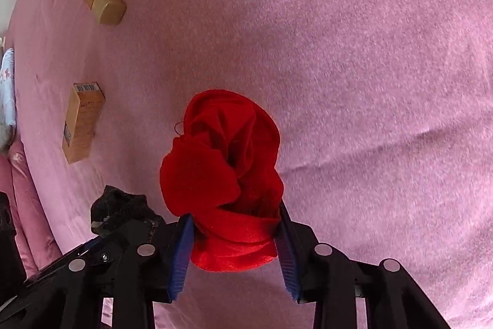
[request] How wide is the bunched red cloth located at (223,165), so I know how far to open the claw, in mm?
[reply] 57
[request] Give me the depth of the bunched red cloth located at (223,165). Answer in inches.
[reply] 3.8
